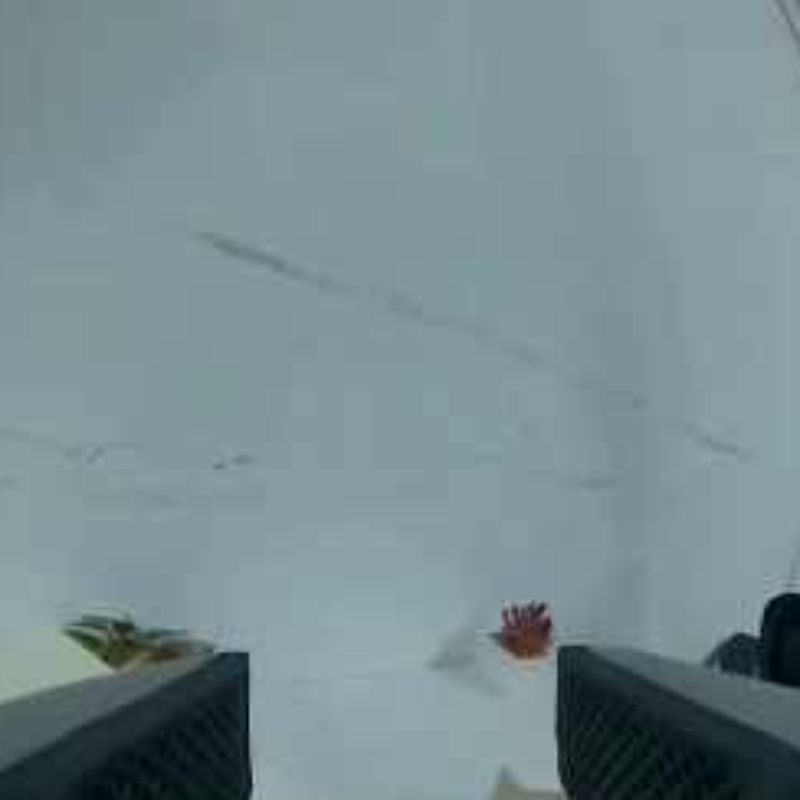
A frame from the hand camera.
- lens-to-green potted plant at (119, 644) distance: 262 mm.
